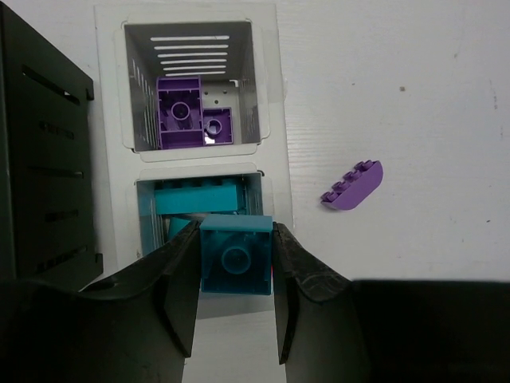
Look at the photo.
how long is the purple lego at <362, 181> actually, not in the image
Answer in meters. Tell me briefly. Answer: Maybe 0.065 m.
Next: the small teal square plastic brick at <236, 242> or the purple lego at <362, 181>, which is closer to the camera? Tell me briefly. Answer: Going with the small teal square plastic brick.
